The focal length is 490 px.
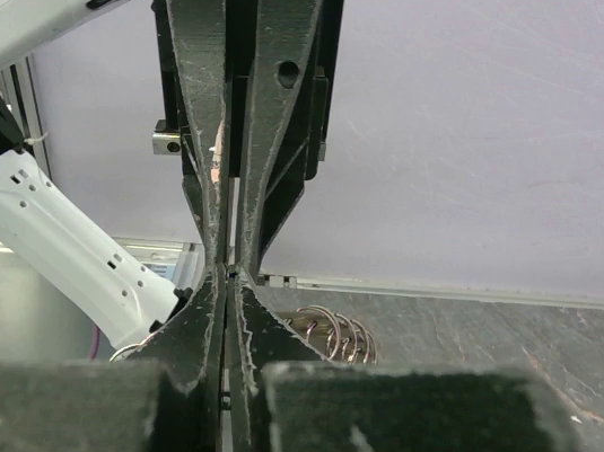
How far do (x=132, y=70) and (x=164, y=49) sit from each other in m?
0.474

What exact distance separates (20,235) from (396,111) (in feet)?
1.554

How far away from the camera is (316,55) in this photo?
18.2 centimetres

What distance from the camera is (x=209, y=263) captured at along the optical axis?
0.519 feet

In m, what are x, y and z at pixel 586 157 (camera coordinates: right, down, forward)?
(0.367, -0.091, 0.692)

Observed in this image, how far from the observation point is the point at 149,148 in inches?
26.18

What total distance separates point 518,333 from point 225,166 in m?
0.610

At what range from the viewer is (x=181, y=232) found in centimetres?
74.6

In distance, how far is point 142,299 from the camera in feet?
1.313

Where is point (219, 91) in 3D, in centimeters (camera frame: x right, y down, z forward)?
(-2.8, -4.6, 16.3)

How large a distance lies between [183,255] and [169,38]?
0.576 m

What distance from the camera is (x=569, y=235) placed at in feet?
2.487

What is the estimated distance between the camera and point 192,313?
10.2cm

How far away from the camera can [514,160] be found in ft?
2.271

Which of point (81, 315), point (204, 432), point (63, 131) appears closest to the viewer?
point (204, 432)

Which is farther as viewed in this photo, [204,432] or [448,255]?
[448,255]

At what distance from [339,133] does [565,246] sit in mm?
379

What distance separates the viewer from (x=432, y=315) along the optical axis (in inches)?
26.73

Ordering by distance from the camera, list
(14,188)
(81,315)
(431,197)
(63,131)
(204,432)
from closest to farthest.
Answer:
(204,432) → (14,188) → (81,315) → (63,131) → (431,197)

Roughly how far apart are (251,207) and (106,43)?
53.1 centimetres

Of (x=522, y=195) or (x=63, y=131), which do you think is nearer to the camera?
(x=63, y=131)

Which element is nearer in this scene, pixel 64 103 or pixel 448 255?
pixel 64 103

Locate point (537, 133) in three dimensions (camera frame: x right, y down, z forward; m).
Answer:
(0.299, -0.119, 0.671)
